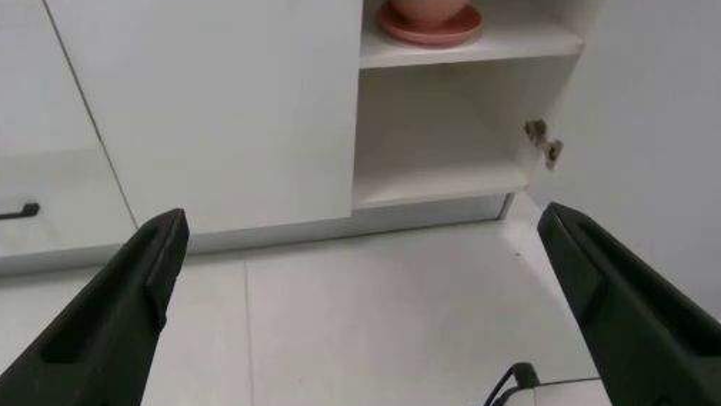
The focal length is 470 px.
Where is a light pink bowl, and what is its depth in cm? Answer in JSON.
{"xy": [423, 10], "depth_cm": 72.5}
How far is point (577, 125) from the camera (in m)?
0.798
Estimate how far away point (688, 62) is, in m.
0.610
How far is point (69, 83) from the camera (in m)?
0.622
